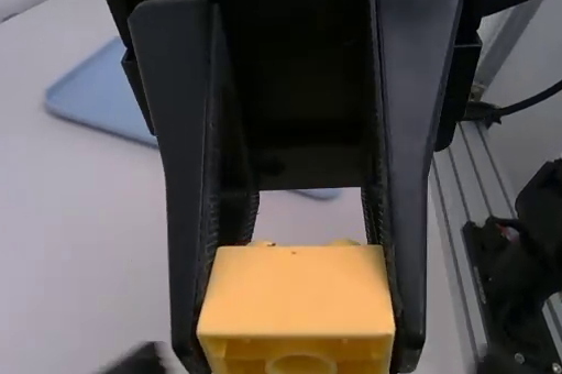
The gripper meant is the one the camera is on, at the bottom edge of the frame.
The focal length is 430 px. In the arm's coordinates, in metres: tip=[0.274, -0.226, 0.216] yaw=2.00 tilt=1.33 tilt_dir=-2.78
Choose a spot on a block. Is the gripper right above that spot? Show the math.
Block: at (302, 293)
Spot straight below the gripper: (319, 366)
Gap right in the image: about -0.010 m
Gap up in the image: about -0.005 m (measured in the arm's xy plane; from this camera angle, the point appears above the landing spot)
Image right, in the arm's axes = (cos(yaw), sin(yaw)) = (cos(2.00), sin(2.00)) = (-0.416, 0.909)
Image up, in the arm's axes = (-sin(yaw), cos(yaw)) = (-0.909, -0.416)
Move = gap right * image right + gap up * image up = -0.010 * (-0.416, 0.909) + (-0.005) * (-0.909, -0.416) = (0.009, -0.007) m
New position = tip + move = (0.274, -0.226) + (0.009, -0.007) = (0.283, -0.233) m
Distance to move = sqrt(0.009^2 + (-0.007)^2) = 0.011 m
Lined up (within 0.02 m)? 0.011 < 0.02, so yes
